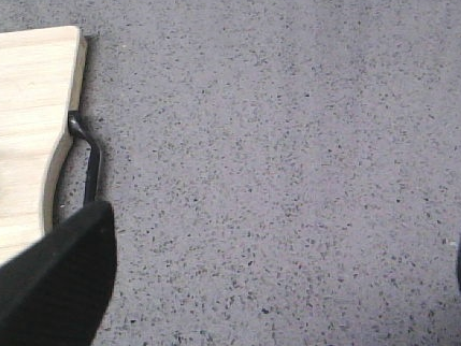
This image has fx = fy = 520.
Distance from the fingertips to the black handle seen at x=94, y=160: twenty-six centimetres.
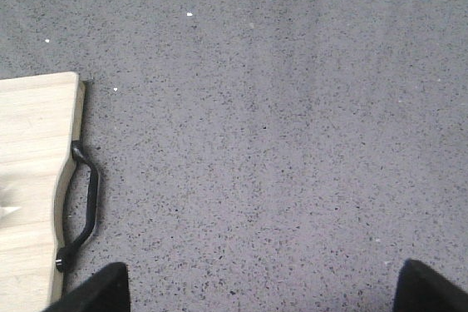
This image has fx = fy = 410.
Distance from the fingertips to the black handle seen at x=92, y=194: twenty-five centimetres.
